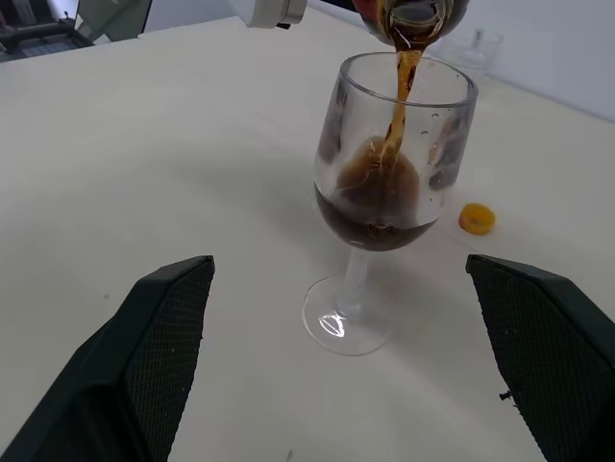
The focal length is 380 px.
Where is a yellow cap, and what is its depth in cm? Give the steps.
Pixel: (476, 218)
Opposite edges: (460, 213), (494, 225)
Size in the image = sqrt((494 - 460)^2 + (225 - 213)^2) = 36 px
Physical size ≈ 3.2 cm
Distance = focal length * physical size / size in the image = 380 * 3.2 / 36 = 33.8 cm
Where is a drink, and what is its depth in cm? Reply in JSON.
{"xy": [398, 107], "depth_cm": 14.4}
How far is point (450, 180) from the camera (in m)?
0.17
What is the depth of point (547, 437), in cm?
7.1
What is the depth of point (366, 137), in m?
0.16
